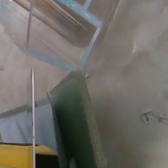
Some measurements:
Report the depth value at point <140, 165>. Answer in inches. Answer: It's roughly 5.9 in from the lens.
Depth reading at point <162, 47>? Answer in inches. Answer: It's roughly 5.4 in from the lens.
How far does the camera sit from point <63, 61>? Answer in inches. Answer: Depth: 7.2 in.
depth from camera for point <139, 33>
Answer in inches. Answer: 5.7 in or so.
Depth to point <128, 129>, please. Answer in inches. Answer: Depth: 6.0 in.
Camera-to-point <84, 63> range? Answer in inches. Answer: That's 6.7 in.
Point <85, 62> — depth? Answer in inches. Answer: Roughly 6.7 in.
